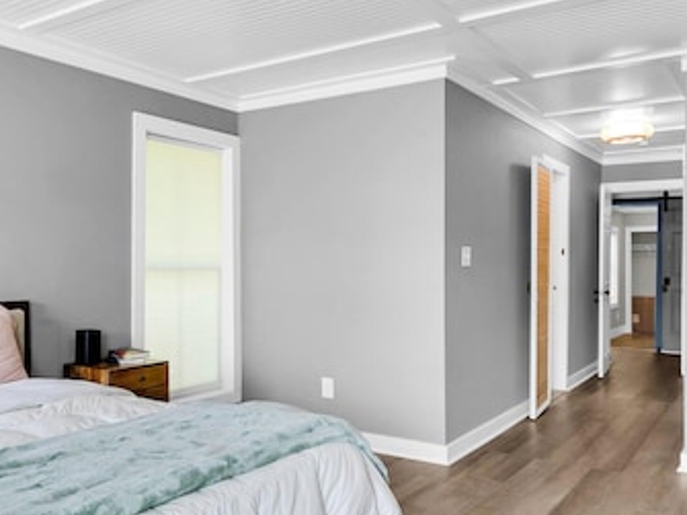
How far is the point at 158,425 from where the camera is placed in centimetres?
231

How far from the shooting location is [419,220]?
438 centimetres

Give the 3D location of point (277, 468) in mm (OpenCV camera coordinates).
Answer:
(-210, 657, 2117)

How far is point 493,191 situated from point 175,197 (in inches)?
91.0

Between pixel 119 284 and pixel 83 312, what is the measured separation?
32 centimetres

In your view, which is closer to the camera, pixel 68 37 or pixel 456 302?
pixel 68 37

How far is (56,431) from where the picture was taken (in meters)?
2.24

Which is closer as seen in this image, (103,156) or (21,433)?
(21,433)

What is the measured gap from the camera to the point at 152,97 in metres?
4.38

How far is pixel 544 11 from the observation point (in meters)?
3.37

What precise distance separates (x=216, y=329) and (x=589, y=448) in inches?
108

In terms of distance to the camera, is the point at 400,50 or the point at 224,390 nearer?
the point at 400,50

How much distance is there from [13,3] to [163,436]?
7.47ft

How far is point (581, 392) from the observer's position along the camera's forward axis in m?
6.80

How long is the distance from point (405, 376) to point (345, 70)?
6.61 ft

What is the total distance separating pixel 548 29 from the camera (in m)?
3.66

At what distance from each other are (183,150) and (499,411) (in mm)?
3009

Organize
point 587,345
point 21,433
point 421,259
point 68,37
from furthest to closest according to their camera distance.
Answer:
point 587,345 → point 421,259 → point 68,37 → point 21,433

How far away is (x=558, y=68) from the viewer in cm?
442

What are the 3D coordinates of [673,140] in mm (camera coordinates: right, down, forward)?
(3214, -1154, 6995)

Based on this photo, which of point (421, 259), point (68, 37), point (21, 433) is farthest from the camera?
point (421, 259)

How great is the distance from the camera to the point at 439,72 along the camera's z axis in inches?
168

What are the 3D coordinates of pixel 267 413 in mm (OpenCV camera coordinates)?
(-289, 581, 2530)
